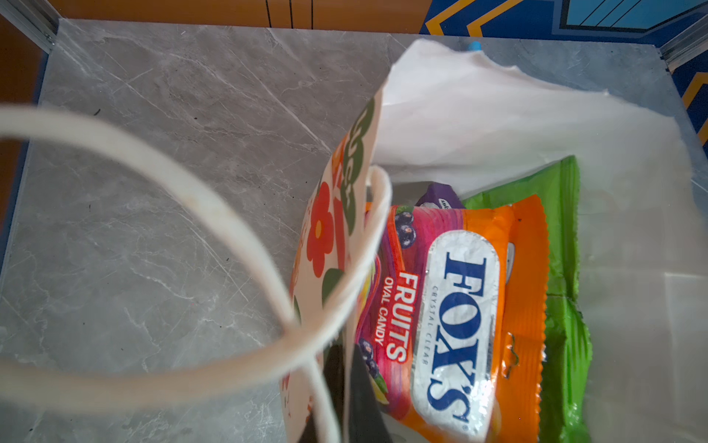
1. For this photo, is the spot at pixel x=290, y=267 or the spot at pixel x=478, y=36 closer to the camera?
The spot at pixel x=290, y=267.
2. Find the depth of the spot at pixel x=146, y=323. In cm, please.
30cm.
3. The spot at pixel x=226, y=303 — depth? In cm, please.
31cm.
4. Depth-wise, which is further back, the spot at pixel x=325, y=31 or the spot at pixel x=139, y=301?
The spot at pixel x=325, y=31.
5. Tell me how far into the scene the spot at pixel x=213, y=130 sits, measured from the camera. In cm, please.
36cm.
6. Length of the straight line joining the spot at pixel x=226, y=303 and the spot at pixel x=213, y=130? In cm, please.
23cm.
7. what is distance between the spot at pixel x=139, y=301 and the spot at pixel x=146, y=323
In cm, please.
3cm.
